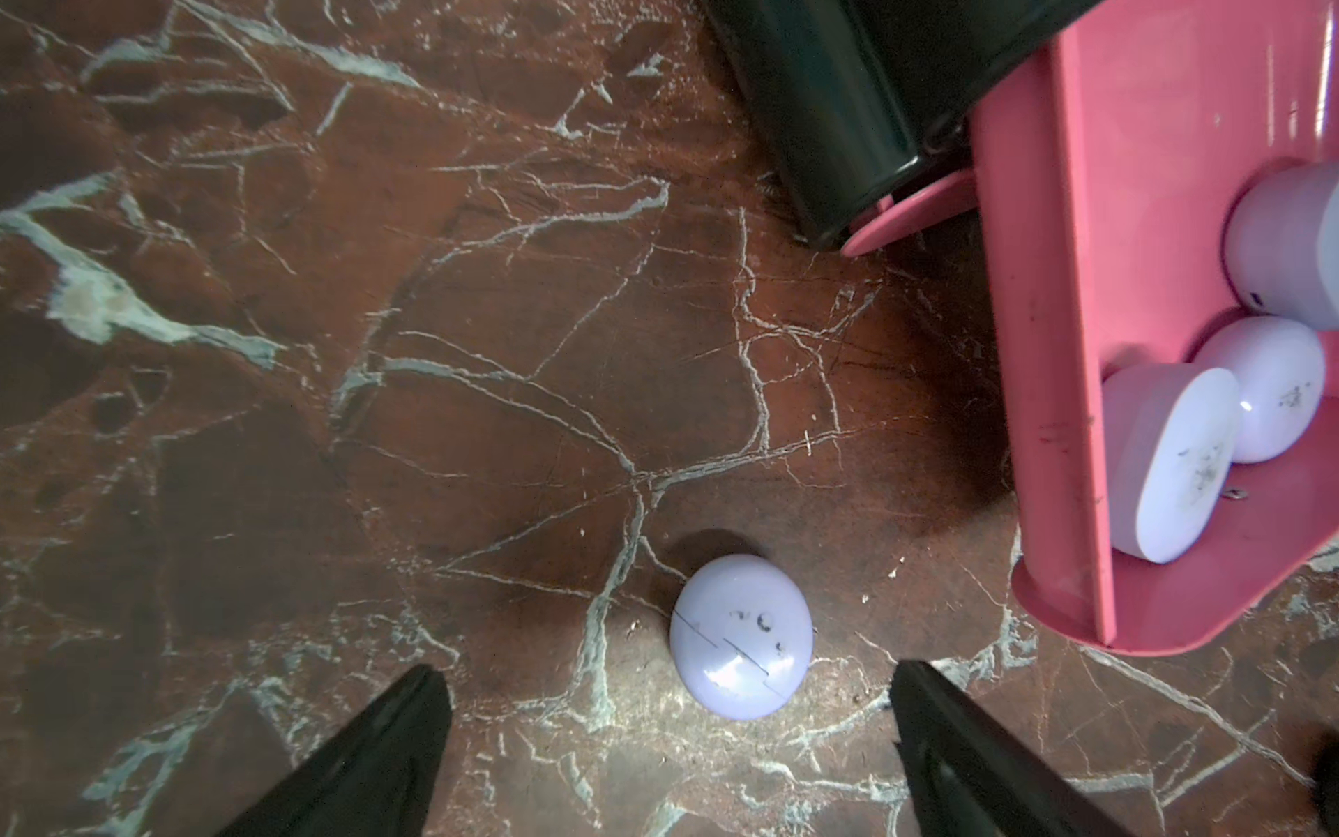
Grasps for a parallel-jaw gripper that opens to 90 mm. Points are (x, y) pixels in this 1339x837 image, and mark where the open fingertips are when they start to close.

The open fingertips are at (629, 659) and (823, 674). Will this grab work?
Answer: Yes

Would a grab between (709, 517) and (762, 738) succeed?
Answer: Yes

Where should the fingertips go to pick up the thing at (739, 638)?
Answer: [[666, 713], [795, 548]]

